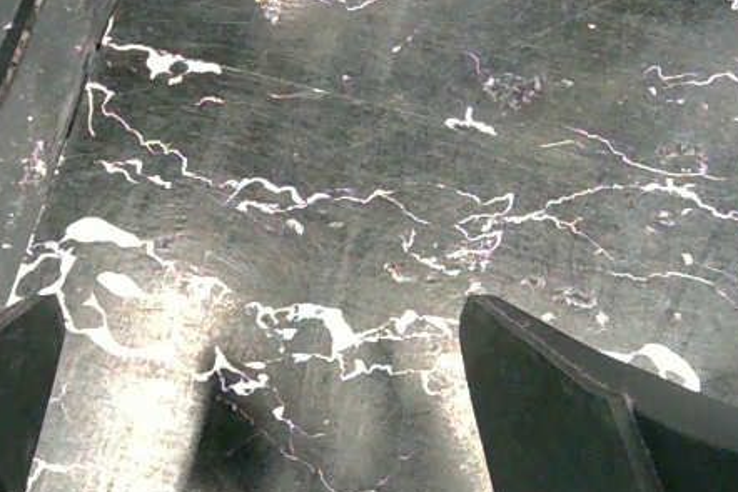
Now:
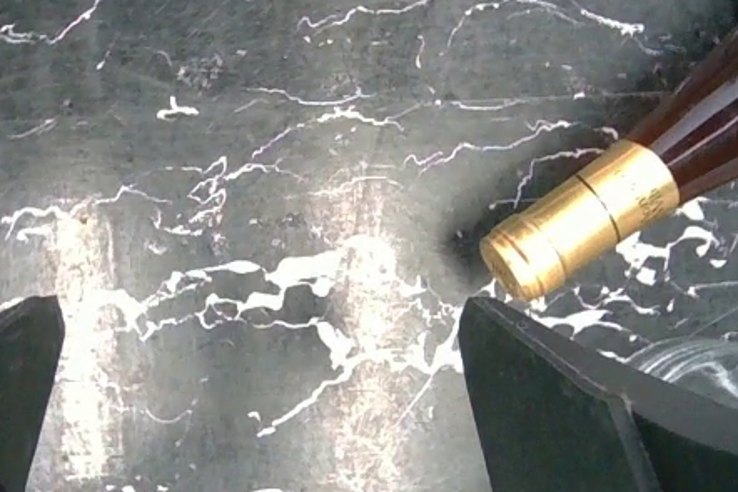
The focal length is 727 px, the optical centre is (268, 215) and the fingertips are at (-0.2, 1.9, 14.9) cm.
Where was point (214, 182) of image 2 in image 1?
[491, 220]
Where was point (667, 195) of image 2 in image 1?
out of view
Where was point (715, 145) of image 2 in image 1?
out of view
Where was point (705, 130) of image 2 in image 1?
out of view
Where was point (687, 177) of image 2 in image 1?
out of view
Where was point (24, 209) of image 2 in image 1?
[256, 178]
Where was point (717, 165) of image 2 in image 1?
out of view
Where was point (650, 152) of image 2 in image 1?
out of view
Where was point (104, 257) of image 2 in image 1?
[329, 263]
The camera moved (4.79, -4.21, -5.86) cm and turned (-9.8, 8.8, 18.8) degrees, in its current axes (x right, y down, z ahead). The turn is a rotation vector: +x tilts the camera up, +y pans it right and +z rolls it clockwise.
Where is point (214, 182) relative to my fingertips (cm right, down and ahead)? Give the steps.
Match in image 1: (491, 220)
Lens distortion: small
With the camera's turn undone = (491, 220) rotated by (9.8, -8.8, -18.8) degrees = (348, 45)
Parallax in y = 45 - 182 = -137 px
Pixels from centre = 45 - 215 = -170 px
Depth = (focal length * move down - pixels from centre * move ahead) / parallax = (727 * (-4.21) - (-170) * (-5.86)) / (-137) = (-3060.67 - 996.2) / (-137) = -4056.87 / (-137) = 29.6 cm
Right of the camera = (x - centre x) * depth / focal length = (214 - 268) * 29.6 / 727 = -2.2 cm
Down from the camera = (y - centre y) * depth / focal length = (182 - 215) * 29.6 / 727 = -1.3 cm
From the fingertips = (right, down, depth) - fingertips = (-2.2, -1.3, 29.6) - (-0.2, 1.9, 14.9) = (-2.0, -3.2, 14.7) cm
Between the fingers? no
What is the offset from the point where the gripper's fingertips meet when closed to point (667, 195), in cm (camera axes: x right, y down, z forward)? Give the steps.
Match in image 1: out of view, so can't triangulate
Depth by eye: about 24.1 cm
Right of the camera = (x - centre x) * depth / focal length = (667 - 268) * 24.1 / 727 = 13.2 cm
Down from the camera = (y - centre y) * depth / focal length = (195 - 215) * 24.1 / 727 = -0.7 cm
From the fingertips = (right, down, depth) - fingertips = (13.2, -0.7, 24.1) - (-0.2, 1.9, 14.9) = (13.4, -2.6, 9.2) cm
Between the fingers? no
